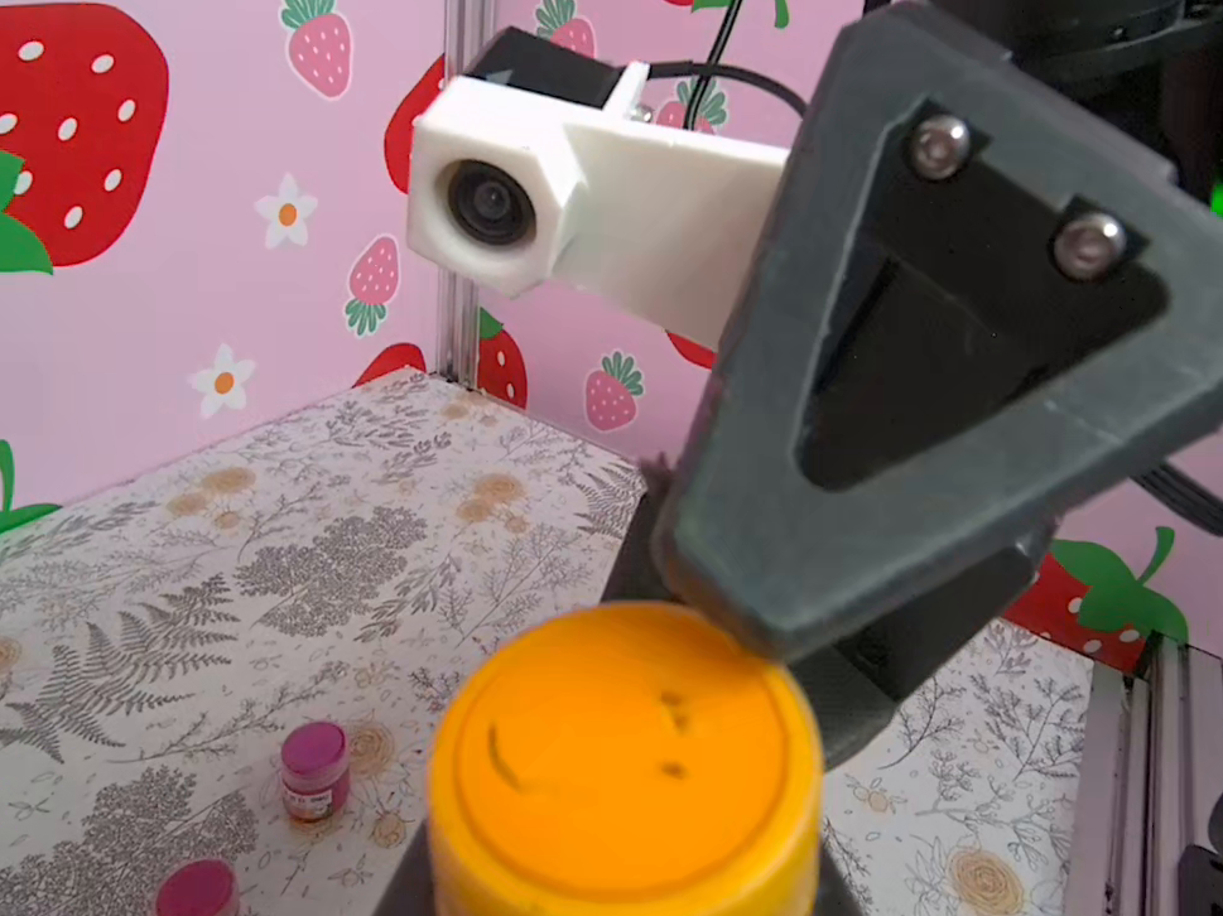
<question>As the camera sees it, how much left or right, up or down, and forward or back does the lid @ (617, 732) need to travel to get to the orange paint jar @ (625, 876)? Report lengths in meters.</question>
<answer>Right: 0.001 metres, down: 0.005 metres and back: 0.010 metres.</answer>
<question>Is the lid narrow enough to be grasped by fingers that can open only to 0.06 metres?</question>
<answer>Yep.</answer>
